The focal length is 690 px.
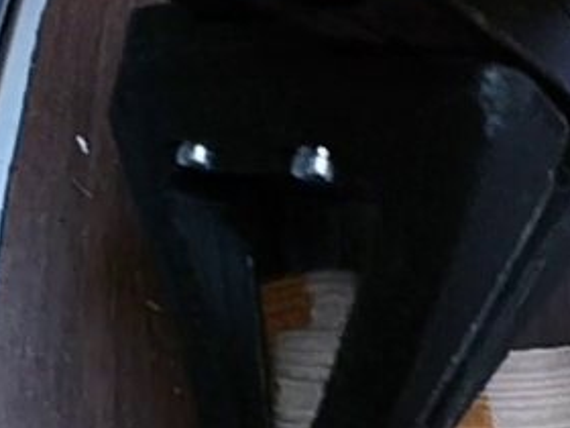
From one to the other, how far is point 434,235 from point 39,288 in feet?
0.27

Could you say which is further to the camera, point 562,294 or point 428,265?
point 562,294

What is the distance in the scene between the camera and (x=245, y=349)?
10.2cm

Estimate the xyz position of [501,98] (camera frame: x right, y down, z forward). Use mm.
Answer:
(21, -12, 66)

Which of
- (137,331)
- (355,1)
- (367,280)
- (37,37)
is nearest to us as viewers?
(355,1)

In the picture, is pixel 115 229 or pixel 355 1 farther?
pixel 115 229

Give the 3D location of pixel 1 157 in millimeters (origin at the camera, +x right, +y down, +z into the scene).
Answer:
(-60, -13, 138)

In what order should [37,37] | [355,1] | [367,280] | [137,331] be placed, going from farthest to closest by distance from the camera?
[37,37] → [137,331] → [367,280] → [355,1]

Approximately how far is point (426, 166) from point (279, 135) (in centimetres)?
2.1

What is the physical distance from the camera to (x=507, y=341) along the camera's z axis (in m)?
0.09

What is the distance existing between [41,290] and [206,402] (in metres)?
0.04

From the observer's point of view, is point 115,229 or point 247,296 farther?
point 115,229

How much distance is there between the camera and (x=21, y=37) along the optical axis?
0.507 feet

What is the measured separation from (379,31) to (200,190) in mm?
45

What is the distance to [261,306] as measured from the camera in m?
0.11

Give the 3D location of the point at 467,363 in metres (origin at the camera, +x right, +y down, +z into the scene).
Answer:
(0.024, 0.020, 0.089)

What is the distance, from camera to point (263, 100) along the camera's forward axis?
0.09m

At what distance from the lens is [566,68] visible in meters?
0.07

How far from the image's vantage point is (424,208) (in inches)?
2.85

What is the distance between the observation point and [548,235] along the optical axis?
88mm

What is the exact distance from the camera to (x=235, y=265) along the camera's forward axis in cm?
10.6
